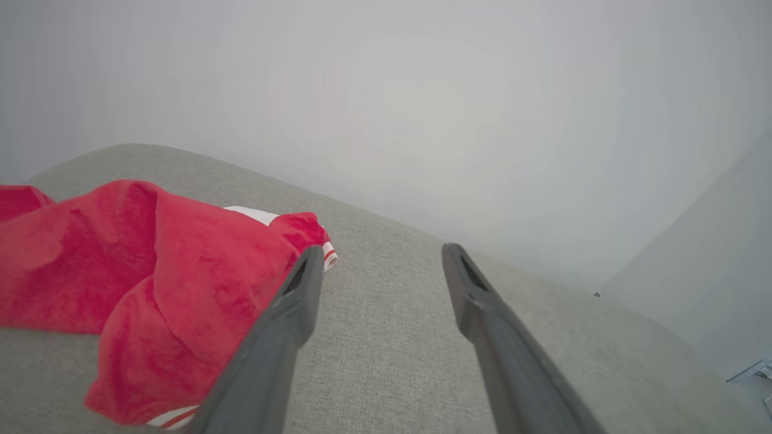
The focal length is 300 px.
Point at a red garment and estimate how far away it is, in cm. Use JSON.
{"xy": [140, 266], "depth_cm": 19.0}
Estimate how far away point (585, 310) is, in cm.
44.3
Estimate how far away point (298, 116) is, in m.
0.534
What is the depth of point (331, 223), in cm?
38.8
